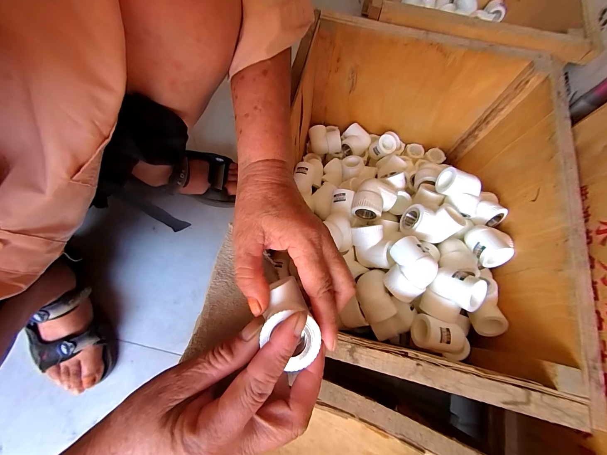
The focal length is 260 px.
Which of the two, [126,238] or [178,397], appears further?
[126,238]

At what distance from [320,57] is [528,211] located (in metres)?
0.354

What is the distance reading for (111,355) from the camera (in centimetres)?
42.1

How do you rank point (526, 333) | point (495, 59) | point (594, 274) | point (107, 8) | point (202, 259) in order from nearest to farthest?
1. point (107, 8)
2. point (594, 274)
3. point (526, 333)
4. point (495, 59)
5. point (202, 259)

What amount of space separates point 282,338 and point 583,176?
1.253 feet

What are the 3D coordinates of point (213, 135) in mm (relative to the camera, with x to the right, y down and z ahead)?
(-204, -209, 586)

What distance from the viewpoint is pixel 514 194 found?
34.4 cm

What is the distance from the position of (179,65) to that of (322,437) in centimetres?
50.2

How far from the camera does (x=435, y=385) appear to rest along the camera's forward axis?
0.213m

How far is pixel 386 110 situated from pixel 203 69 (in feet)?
1.244

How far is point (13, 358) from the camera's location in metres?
0.422

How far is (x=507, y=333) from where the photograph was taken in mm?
309

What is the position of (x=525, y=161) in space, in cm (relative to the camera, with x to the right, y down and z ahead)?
(29.4, -8.7, 34.2)

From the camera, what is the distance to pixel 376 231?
32.6cm

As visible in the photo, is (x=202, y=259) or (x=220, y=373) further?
(x=202, y=259)

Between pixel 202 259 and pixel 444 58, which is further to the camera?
pixel 202 259

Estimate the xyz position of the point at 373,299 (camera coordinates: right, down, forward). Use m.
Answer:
(0.077, 0.080, 0.285)

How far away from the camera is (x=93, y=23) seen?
0.125 metres

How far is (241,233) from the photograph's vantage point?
0.624ft

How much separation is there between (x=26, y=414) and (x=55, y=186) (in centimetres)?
50.9

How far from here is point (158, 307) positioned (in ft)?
1.538

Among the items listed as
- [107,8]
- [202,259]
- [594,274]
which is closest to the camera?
[107,8]

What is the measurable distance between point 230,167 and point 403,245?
37.6 centimetres
